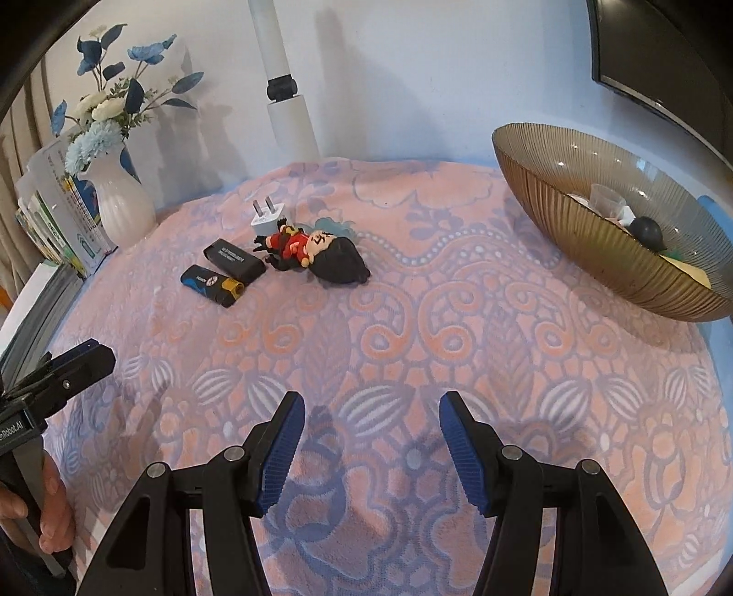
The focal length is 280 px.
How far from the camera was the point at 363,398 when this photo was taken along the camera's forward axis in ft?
0.44

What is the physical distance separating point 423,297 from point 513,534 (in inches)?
5.50

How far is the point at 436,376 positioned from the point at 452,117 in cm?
34.5

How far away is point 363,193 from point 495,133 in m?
0.14

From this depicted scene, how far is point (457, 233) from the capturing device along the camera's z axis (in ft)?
0.67

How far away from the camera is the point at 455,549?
84 mm

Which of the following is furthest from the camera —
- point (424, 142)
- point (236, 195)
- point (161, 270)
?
point (424, 142)

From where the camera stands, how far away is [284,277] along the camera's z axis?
199 millimetres

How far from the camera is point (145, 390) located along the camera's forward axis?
15.1 centimetres

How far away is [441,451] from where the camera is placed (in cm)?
11.3

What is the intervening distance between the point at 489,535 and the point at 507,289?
0.14m

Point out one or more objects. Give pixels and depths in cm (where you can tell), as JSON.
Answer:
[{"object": "blue-and-yellow lighter", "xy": [212, 284], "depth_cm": 19.4}, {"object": "ribbed amber bowl", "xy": [595, 256], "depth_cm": 11.6}, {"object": "white vase", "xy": [119, 204]}, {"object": "red-and-black figurine", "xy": [316, 255], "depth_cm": 17.0}, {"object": "white plug adapter", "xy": [267, 217], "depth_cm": 21.0}, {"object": "pink patterned blanket", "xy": [412, 321], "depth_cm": 15.9}]

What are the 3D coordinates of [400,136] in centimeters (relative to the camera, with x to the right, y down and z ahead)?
(4.3, -25.8, 32.5)

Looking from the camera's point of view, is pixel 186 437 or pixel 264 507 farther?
pixel 186 437

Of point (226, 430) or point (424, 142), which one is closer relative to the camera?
point (226, 430)

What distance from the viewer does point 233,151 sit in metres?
0.36

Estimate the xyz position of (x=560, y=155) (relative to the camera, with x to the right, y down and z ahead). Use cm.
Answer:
(19.5, -17.2, 20.0)

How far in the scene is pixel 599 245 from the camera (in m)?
0.11
